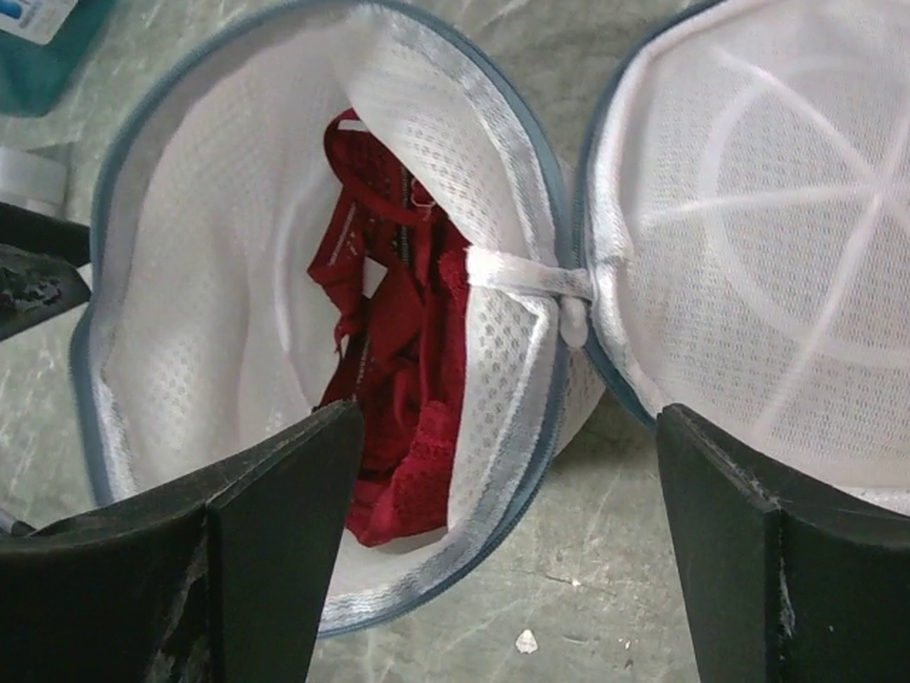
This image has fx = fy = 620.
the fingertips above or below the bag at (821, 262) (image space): Below.
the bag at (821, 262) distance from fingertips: 9 cm.
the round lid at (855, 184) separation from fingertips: 11 cm.
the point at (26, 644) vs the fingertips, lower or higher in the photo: Lower.
